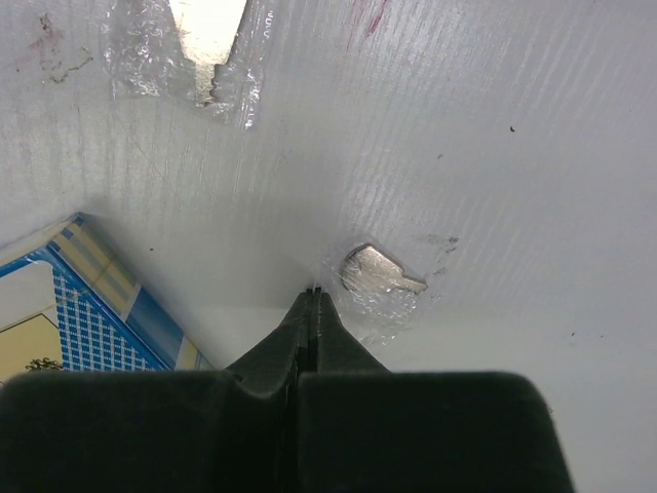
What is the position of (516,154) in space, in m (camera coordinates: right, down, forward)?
(0.060, -0.031, 0.131)

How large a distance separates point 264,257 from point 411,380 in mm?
111

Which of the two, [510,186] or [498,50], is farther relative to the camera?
[510,186]

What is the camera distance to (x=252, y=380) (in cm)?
7.3

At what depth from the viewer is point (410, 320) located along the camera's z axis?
162 mm

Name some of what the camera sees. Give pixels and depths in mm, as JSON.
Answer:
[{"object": "table", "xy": [277, 231], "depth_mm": 136}]

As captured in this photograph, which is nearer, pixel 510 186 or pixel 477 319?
pixel 510 186

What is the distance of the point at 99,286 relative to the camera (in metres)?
0.121

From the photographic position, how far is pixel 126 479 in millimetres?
29

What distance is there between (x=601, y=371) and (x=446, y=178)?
0.453 feet

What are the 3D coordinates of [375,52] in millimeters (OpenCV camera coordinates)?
(12, -54, 111)

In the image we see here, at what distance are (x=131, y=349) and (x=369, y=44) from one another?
0.385ft

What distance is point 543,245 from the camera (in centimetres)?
15.1

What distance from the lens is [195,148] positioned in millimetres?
119

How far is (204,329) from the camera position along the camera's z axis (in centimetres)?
15.3

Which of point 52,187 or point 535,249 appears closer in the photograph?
point 52,187

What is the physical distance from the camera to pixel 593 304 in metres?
0.169
